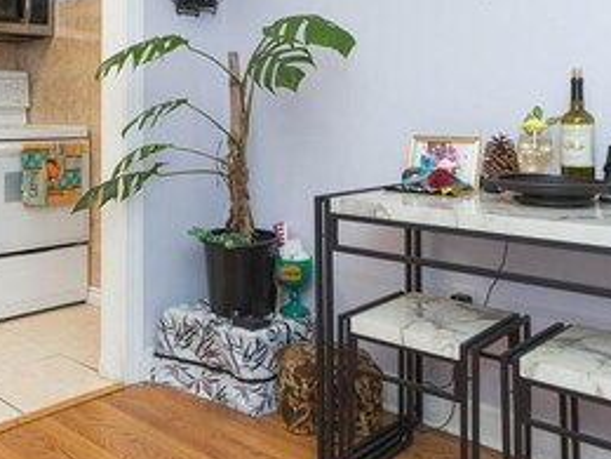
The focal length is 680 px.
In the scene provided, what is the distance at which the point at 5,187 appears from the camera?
299 cm

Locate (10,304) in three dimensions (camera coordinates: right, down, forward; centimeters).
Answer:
(-140, 37, 310)

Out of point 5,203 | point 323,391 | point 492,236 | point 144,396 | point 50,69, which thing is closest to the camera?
point 492,236

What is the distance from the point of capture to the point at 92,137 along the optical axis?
3.38 metres

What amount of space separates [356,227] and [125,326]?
2.99 feet

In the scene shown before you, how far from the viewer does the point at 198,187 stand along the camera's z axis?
8.98 ft

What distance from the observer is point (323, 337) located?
2050mm

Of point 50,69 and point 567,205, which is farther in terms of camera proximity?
point 50,69

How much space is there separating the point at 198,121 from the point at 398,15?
847 millimetres

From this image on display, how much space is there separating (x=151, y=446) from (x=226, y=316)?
54 cm

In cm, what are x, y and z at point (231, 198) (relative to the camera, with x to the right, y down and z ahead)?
(-29, -12, 261)

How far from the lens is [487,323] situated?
2.01m

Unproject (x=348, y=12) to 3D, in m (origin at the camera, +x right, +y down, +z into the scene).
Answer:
(0.15, -0.77, 2.45)

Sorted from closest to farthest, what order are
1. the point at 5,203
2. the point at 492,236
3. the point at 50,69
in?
the point at 492,236, the point at 5,203, the point at 50,69

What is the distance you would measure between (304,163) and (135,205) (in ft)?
2.15

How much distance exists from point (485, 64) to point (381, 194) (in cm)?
54

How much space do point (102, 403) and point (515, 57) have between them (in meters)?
1.74

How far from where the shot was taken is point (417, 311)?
2.05m

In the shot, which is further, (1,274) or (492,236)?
(1,274)

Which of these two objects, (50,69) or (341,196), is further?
(50,69)

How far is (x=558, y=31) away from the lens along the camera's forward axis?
2.12 m

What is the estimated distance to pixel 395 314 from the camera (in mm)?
2030

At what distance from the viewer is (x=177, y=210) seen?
265 cm
